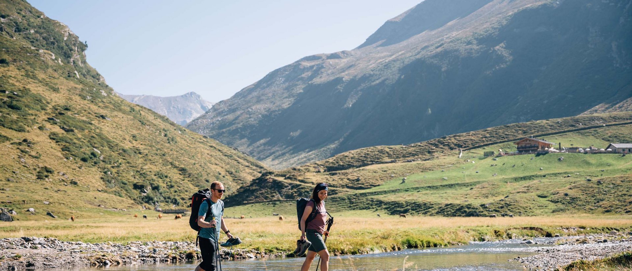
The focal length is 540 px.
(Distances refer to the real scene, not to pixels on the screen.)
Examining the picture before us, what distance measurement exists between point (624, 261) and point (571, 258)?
6.44m

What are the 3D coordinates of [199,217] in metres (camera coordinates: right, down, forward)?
(-3.20, 2.26, 14.83)

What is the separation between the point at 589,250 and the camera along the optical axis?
2855 centimetres

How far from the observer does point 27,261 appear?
2547 centimetres

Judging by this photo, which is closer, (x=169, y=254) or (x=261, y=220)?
(x=169, y=254)

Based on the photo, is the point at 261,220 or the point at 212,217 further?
the point at 261,220

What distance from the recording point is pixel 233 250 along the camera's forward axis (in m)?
31.5

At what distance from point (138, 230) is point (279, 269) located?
83.1 ft

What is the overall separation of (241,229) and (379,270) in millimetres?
26014

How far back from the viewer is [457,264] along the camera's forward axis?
25.2m

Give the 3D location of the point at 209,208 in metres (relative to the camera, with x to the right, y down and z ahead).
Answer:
(-2.95, 2.02, 14.98)

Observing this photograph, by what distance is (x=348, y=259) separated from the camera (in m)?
28.2

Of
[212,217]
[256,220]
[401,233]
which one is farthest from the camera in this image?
[256,220]

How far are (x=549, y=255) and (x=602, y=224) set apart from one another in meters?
27.1

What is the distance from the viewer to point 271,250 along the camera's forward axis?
32.7 m

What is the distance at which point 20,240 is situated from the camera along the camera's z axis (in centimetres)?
2980

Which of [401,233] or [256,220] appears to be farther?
[256,220]

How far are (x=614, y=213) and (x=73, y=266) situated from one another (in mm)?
66160

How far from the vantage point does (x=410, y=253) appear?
31.6 metres

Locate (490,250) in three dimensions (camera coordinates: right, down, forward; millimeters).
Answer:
(10749, 7058, 33188)

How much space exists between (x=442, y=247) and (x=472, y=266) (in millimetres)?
12494

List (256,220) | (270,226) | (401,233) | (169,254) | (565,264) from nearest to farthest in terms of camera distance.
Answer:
(565,264)
(169,254)
(401,233)
(270,226)
(256,220)

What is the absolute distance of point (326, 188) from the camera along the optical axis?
52.1 feet
